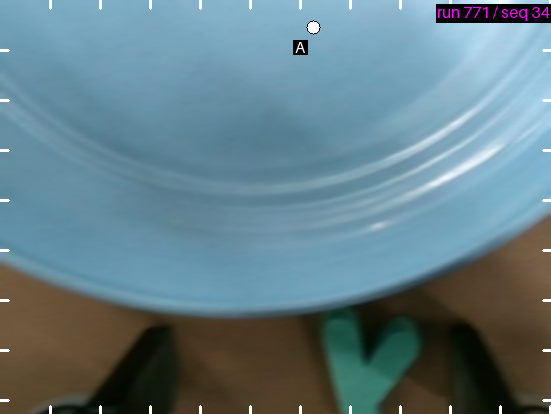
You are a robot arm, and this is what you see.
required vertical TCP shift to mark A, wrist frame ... Up by 8.7 centimeters
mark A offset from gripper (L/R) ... Right by 0.3 centimeters
